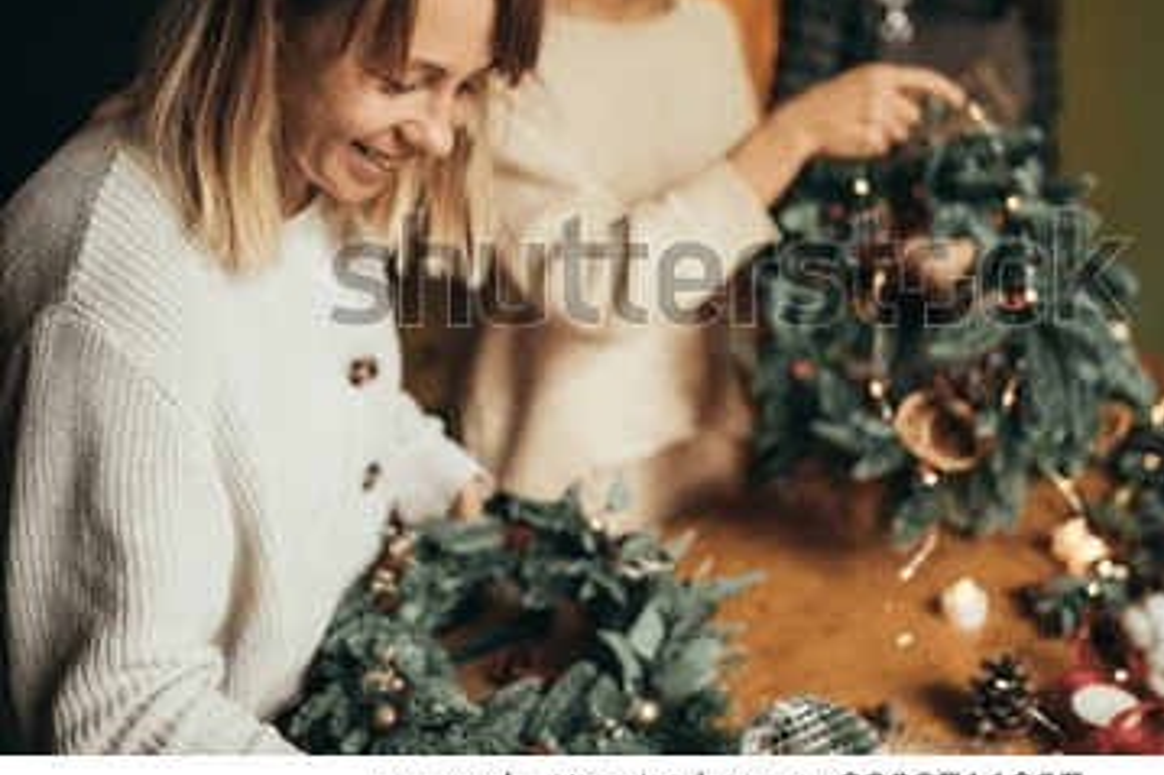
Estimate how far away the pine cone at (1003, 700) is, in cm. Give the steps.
Endpoints: (1005, 652), (1005, 737)
Real span ≈ 6.7 cm
Apparent span = 737 - 652 = 85 px
Focal length ≈ 1360 px
Distance from the camera = focal length * real span / apparent span = 1360 * 6.7 / 85 = 107.2 cm
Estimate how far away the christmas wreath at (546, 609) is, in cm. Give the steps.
Endpoints: (281, 715), (725, 712)
Real span ≈ 33.6 cm
Apparent span = sqrt((725 - 281)^2 + (715 - 712)^2) = 444 px
Distance from the camera = focal length * real span / apparent span = 1360 * 33.6 / 444 = 102.9 cm
